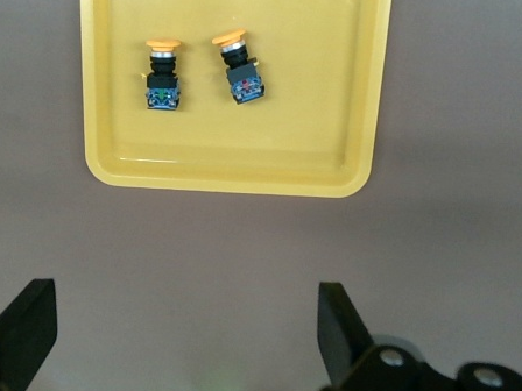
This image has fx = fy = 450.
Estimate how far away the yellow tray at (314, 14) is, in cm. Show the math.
Actual size ≈ 33.2 cm
Edges: (82, 66), (380, 80)
Apparent size = √((380 - 82)² + (80 - 66)²) = 298 px
Depth = focal length × actual size / apparent size = 450 × 33.2 / 298 = 50.1 cm
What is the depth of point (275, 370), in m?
0.62
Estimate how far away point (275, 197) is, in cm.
55.8
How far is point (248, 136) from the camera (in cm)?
54.4
